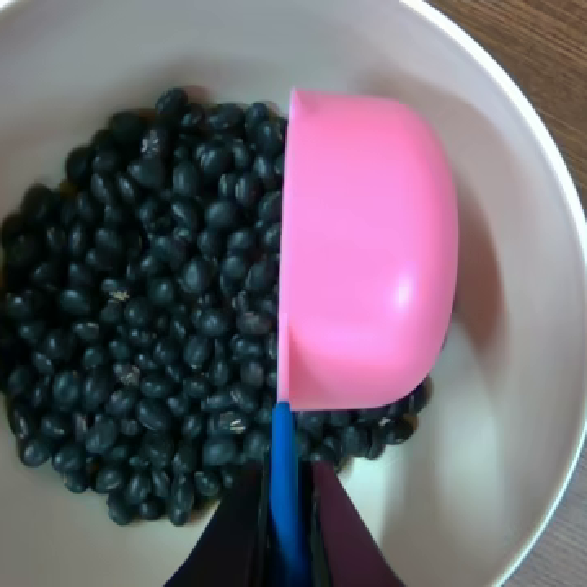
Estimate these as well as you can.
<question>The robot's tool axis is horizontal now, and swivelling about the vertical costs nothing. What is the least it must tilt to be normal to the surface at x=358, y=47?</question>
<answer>12°.</answer>
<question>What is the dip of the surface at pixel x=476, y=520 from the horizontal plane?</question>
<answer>82°.</answer>
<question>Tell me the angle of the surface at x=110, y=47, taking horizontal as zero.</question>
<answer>76°.</answer>
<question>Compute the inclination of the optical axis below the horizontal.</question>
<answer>86°.</answer>
